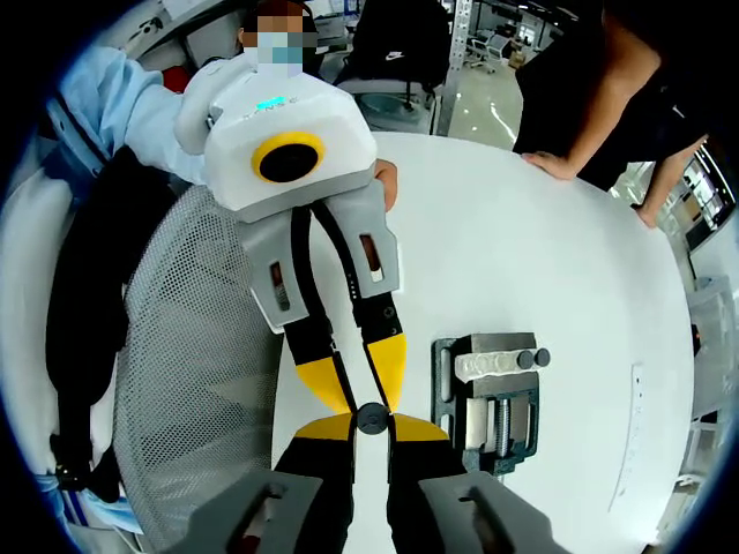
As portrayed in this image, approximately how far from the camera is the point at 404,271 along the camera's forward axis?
0.29 meters

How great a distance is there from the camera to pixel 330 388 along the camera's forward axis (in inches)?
4.83

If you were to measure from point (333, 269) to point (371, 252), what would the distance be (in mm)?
176

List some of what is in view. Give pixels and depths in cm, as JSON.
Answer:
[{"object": "vise", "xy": [491, 404], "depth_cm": 21.4}, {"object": "stopper", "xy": [372, 419], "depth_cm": 11.6}]

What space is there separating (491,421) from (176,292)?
1.151 ft

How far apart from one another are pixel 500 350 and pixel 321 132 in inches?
9.13

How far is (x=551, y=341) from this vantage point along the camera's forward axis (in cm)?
25.6

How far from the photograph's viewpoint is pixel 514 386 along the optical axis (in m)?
0.20

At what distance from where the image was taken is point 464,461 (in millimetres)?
193

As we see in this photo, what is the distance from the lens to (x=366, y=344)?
12.5 cm

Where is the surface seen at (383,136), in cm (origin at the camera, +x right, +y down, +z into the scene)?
(2.3, -30.5, 40.3)

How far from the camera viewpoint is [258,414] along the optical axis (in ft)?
0.98

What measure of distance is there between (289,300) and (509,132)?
2.39 meters

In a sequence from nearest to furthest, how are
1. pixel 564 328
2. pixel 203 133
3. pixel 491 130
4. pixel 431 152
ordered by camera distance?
pixel 203 133 → pixel 564 328 → pixel 431 152 → pixel 491 130

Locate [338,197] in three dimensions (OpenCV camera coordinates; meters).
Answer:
(-0.018, -0.051, 0.123)

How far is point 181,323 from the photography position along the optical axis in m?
0.20

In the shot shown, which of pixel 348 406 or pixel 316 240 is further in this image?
pixel 316 240

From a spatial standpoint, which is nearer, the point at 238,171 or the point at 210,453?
the point at 238,171
